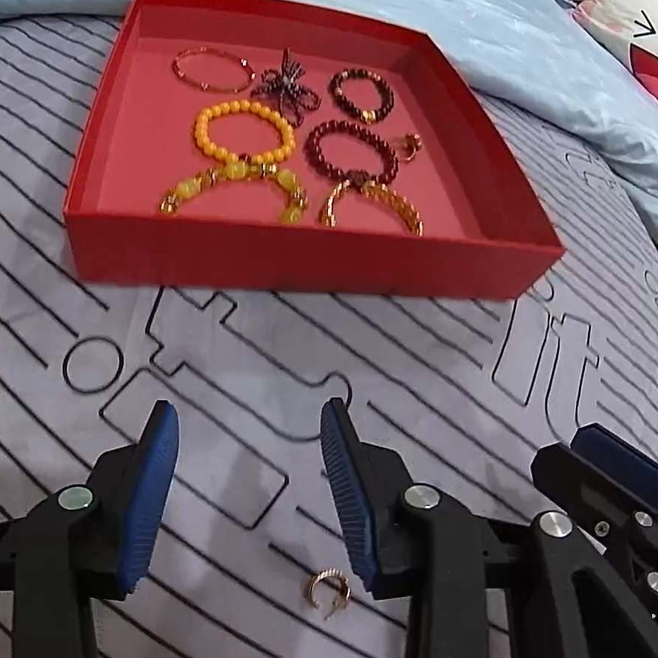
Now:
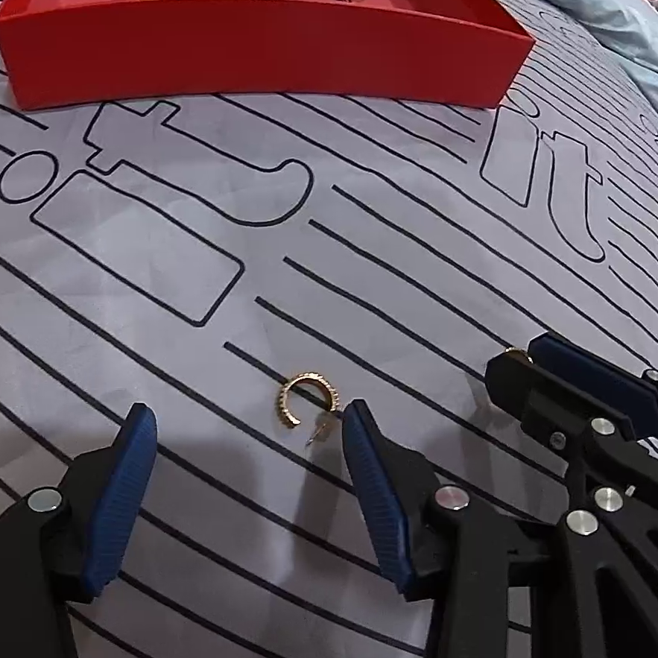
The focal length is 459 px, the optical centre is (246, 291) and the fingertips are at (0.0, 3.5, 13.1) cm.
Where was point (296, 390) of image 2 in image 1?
[323, 581]
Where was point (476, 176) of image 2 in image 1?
[488, 380]
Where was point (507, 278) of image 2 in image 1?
[500, 479]
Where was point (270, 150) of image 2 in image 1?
[317, 362]
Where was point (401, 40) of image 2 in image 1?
[443, 258]
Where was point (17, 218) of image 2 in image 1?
[86, 411]
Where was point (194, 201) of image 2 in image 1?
[248, 415]
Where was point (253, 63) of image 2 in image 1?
[310, 273]
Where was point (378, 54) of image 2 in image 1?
[424, 269]
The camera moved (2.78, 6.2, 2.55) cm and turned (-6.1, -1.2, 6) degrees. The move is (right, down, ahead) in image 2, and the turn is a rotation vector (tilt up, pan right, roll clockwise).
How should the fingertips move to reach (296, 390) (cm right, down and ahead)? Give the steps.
Same point in image 1: (323, 581)
Lens distortion: too large to triangulate
Estimated depth: about 13.6 cm
Right of the camera = (x - centre x) * depth / focal length = (296 - 246) * 13.6 / 459 = 1.5 cm
Down from the camera = (y - centre y) * depth / focal length = (390 - 291) * 13.6 / 459 = 2.9 cm
Offset = (right, down, depth) - fingertips = (1.5, 2.9, 13.6) - (0.0, 3.5, 13.1) = (1.5, -0.6, 0.5) cm
Between the fingers? maybe
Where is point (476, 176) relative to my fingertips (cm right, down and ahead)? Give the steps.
Same point in image 1: (488, 380)
Lens distortion: too large to triangulate
Estimated depth: about 18.5 cm
Right of the camera: about 10.4 cm
Down from the camera: about -5.2 cm
Offset = (right, down, depth) - fingertips = (10.4, -5.2, 18.5) - (0.0, 3.5, 13.1) = (10.4, -8.7, 5.4) cm
Between the fingers? no
